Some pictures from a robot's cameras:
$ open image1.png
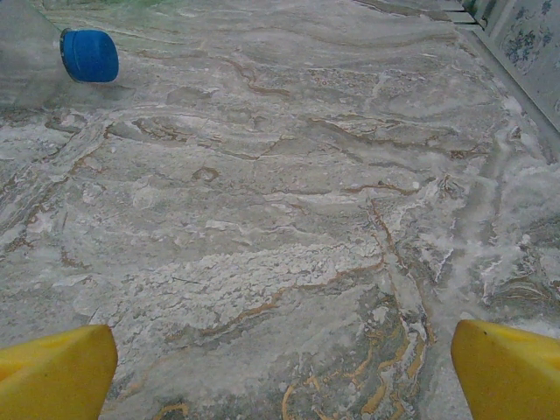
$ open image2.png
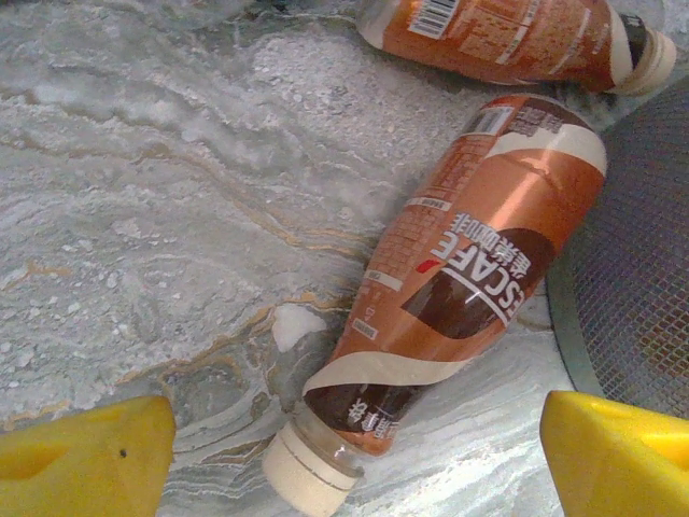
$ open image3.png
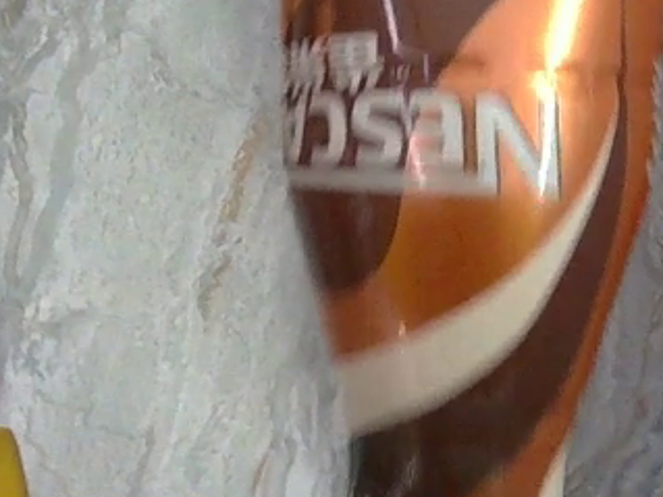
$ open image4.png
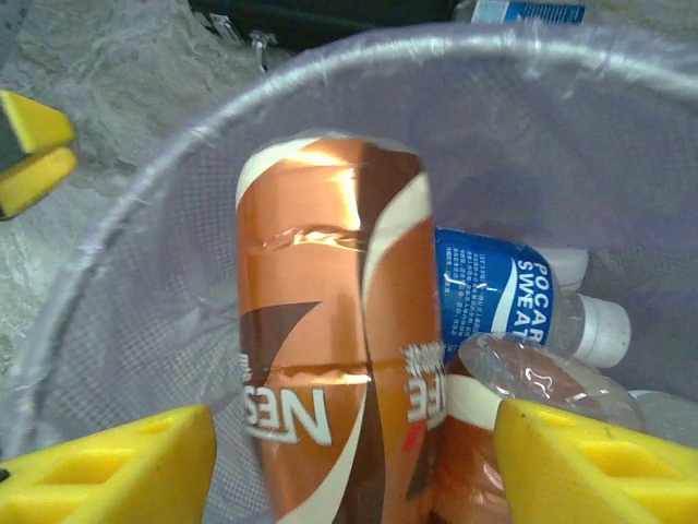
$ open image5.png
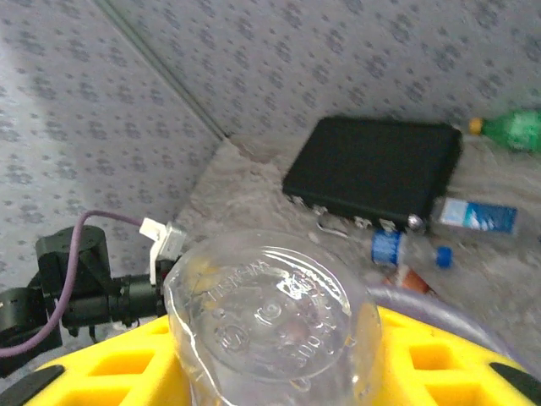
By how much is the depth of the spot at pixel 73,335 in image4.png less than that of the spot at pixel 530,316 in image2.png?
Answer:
52 millimeters.
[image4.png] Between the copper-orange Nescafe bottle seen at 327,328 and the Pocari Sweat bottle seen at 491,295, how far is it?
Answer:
84 millimeters.
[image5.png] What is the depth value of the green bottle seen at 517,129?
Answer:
510 millimeters.
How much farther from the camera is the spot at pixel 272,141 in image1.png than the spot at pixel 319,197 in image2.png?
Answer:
33 millimeters.
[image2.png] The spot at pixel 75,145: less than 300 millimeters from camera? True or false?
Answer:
True.
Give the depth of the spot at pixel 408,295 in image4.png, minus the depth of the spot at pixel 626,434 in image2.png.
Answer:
40 millimeters.
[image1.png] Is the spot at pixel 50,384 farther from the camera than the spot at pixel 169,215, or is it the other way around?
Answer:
The spot at pixel 169,215.
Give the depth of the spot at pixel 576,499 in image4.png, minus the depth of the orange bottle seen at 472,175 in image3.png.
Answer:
-42 millimeters.
